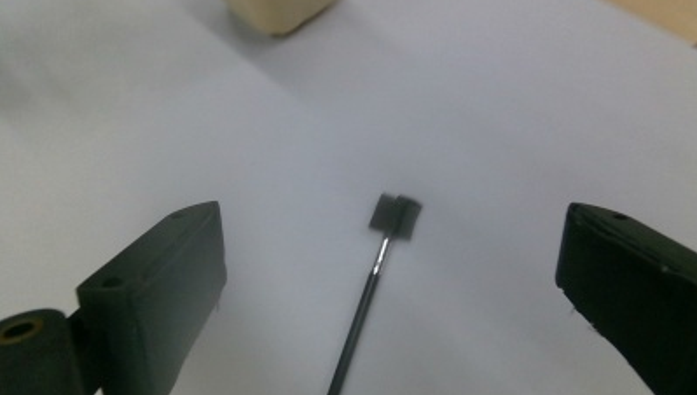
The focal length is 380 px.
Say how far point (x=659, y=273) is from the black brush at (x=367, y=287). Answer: About 151 millimeters
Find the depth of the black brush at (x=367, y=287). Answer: About 206 millimeters
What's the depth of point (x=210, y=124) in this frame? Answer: About 268 millimeters
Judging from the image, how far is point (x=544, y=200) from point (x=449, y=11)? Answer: About 166 millimeters
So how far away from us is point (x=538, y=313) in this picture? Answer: About 192 millimeters
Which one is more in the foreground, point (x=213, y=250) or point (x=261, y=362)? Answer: Point (x=213, y=250)
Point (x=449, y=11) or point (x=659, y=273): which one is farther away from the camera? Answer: Point (x=449, y=11)
